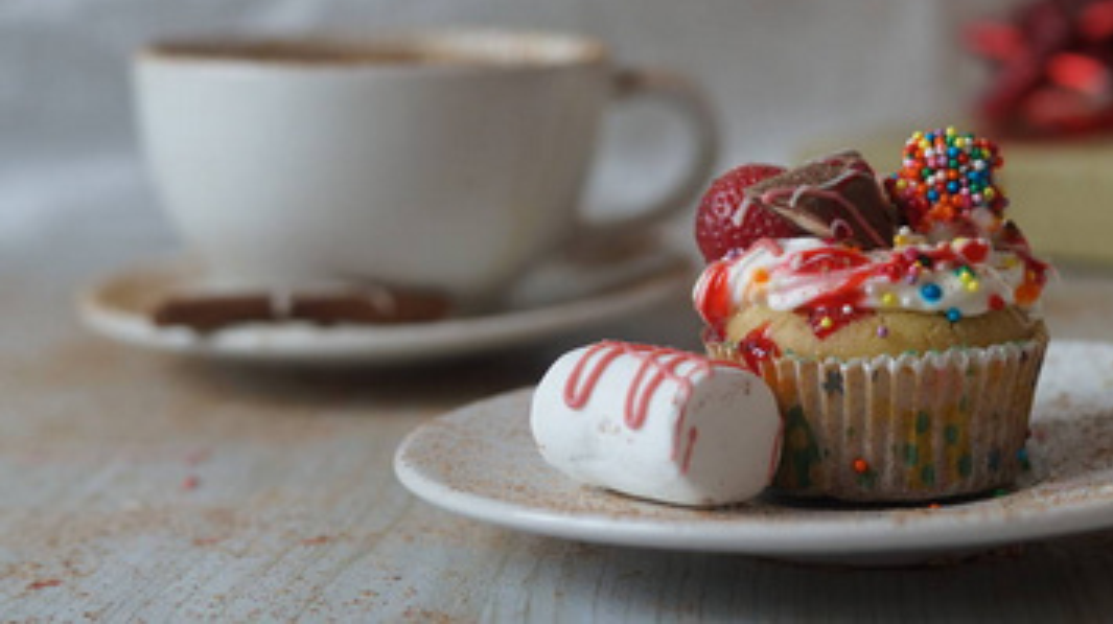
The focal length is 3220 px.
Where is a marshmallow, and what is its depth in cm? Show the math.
Pixel: (656, 424)
Edge pixels: (534, 402), (779, 446)
Span in pixels = sqrt((779 - 534)^2 + (446 - 402)^2) = 249 px
Actual span: about 4.6 cm
Distance = focal length * actual span / span in pixels = 3220 * 4.6 / 249 = 59.5 cm
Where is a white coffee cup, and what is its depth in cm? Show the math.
Pixel: (393, 152)
Edge pixels: (148, 158), (713, 152)
Span in pixels = sqrt((713 - 148)^2 + (158 - 152)^2) = 565 px
Actual span: about 14.2 cm
Distance = focal length * actual span / span in pixels = 3220 * 14.2 / 565 = 80.9 cm
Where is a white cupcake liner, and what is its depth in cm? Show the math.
Pixel: (904, 421)
Edge pixels: (785, 434), (1029, 409)
Span in pixels = sqrt((1029 - 785)^2 + (434 - 409)^2) = 245 px
Actual span: about 4.8 cm
Distance = focal length * actual span / span in pixels = 3220 * 4.8 / 245 = 63.1 cm
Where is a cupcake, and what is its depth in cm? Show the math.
Pixel: (879, 318)
Edge pixels: (791, 170), (982, 490)
Span in pixels = sqrt((982 - 791)^2 + (490 - 170)^2) = 373 px
Actual span: about 7.3 cm
Distance = focal length * actual span / span in pixels = 3220 * 7.3 / 373 = 63.0 cm
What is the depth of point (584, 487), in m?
0.613
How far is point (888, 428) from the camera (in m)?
0.623
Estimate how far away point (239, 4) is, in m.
1.162
